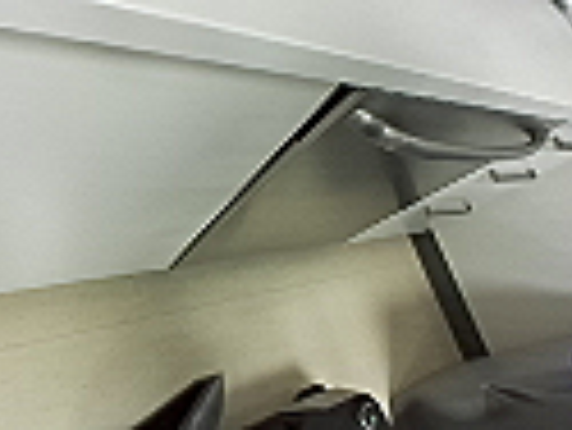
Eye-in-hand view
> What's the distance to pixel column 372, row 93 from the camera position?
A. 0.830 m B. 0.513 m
B
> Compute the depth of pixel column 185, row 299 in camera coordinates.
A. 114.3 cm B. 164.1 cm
A
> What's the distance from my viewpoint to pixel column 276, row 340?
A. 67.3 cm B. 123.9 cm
B
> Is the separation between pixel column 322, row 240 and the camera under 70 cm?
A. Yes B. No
B
